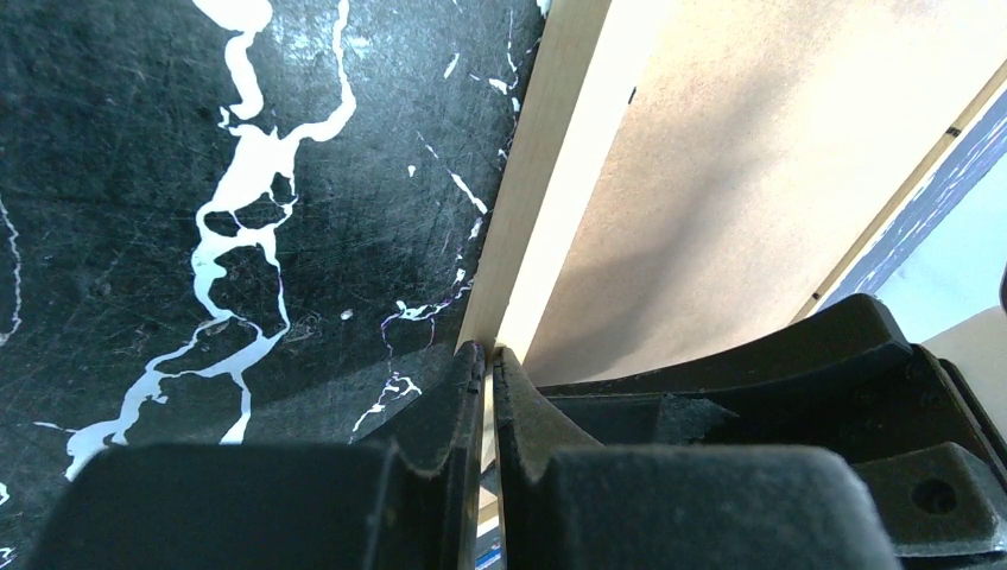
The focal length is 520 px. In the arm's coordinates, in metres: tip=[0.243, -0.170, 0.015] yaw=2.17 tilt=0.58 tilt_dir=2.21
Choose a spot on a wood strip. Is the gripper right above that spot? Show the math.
Wood strip: at (935, 154)
Spot straight below the gripper: (468, 328)
Offset right in the image ≈ 0.305 m
Offset up in the image ≈ -0.045 m (measured in the arm's xy plane; from this camera angle, the point appears above the landing spot)
Image right, in the arm's axes = (cos(yaw), sin(yaw)) = (cos(2.17), sin(2.17)) = (-0.564, 0.826)
Image up, in the arm's axes = (-sin(yaw), cos(yaw)) = (-0.826, -0.564)
Move = offset right * image right + offset up * image up = 0.305 * (-0.564, 0.826) + (-0.045) * (-0.826, -0.564) = (-0.135, 0.277) m
Target = tip + move = (0.243, -0.170) + (-0.135, 0.277) = (0.108, 0.107) m
Distance to move = sqrt((-0.135)^2 + 0.277^2) = 0.308 m
Lined up (within 0.02 m)? 0.308 >= 0.02, so no
